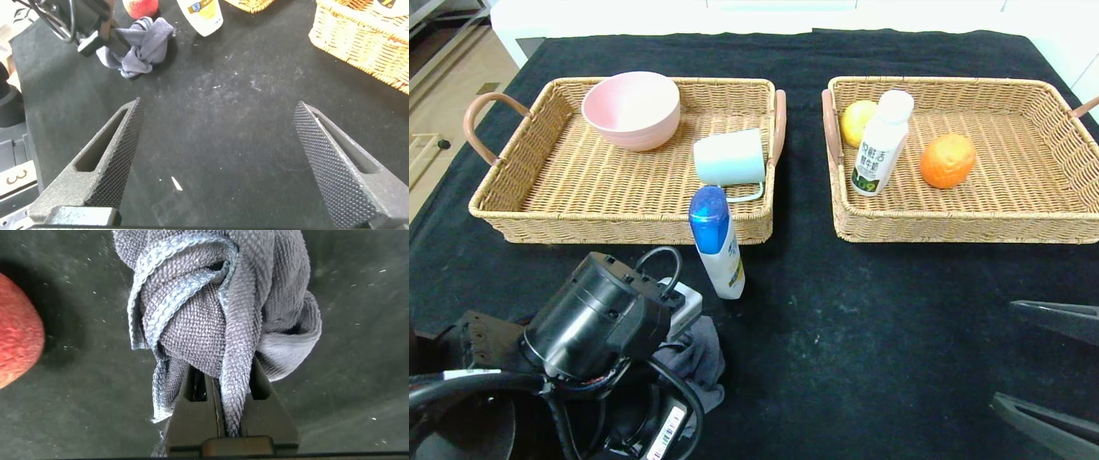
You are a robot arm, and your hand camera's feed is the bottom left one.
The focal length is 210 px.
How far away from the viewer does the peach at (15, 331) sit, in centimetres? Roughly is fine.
10 centimetres.
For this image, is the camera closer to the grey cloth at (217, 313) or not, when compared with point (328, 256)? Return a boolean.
True
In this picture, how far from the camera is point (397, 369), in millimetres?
152 millimetres.
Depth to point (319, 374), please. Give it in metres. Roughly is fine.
0.15 metres.
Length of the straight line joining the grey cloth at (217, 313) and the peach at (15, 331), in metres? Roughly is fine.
0.10 metres.
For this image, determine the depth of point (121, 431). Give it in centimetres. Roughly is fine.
17 centimetres.
